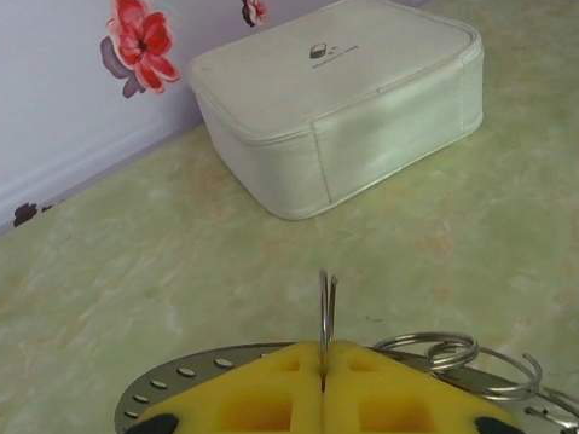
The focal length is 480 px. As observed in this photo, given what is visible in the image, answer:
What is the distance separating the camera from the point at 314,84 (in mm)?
423

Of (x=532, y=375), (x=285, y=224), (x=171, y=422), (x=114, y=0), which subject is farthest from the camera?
(x=114, y=0)

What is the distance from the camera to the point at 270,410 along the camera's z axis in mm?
74

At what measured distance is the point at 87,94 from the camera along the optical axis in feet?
1.774

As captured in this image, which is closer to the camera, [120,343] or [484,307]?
[484,307]

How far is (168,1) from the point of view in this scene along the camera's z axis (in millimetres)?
547

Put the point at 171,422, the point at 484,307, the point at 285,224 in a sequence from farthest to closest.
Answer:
1. the point at 285,224
2. the point at 484,307
3. the point at 171,422

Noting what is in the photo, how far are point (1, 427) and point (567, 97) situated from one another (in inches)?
22.65

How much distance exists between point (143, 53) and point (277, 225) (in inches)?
11.21

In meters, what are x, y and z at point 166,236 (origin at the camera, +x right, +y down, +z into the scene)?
(-0.116, 0.018, 0.457)

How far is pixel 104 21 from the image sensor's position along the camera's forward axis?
517mm

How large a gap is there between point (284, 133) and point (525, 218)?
0.671 feet

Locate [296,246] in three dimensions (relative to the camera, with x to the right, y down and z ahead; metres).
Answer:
(0.007, 0.024, 0.407)

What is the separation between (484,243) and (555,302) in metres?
0.069

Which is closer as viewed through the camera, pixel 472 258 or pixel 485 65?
pixel 472 258

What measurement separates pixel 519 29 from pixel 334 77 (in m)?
0.359

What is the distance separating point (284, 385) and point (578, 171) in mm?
412

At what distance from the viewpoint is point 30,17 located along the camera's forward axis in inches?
18.80

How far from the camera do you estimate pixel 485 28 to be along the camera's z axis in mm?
641

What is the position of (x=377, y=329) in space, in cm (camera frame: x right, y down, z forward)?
(6.1, 7.7, 32.9)

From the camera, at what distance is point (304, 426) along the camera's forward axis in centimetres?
6.4

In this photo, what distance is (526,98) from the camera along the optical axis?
491mm

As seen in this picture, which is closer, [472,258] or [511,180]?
[472,258]
